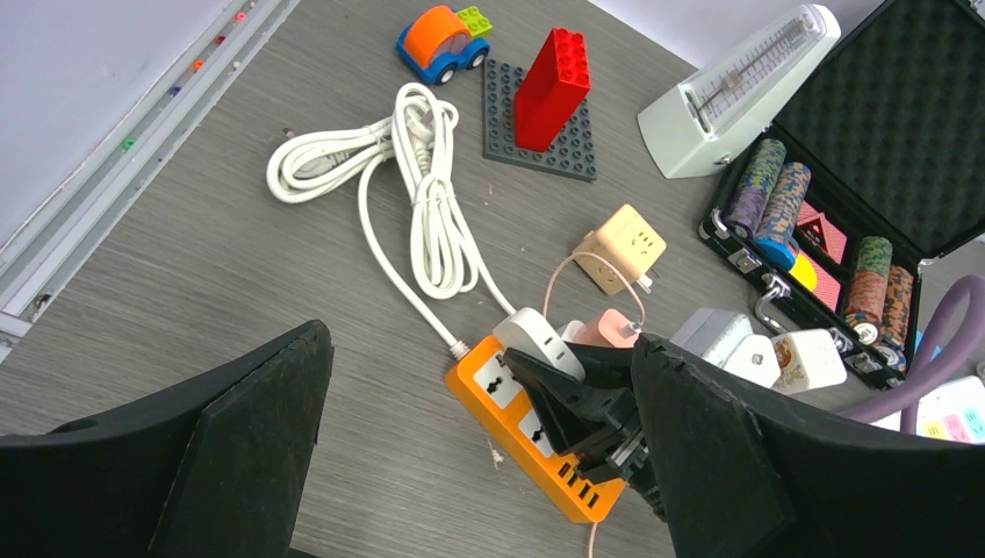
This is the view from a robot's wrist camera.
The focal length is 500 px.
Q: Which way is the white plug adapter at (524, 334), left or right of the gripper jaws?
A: right
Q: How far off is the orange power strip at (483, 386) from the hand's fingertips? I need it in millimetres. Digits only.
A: 236
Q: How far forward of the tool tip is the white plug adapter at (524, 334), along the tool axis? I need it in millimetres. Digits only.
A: 103
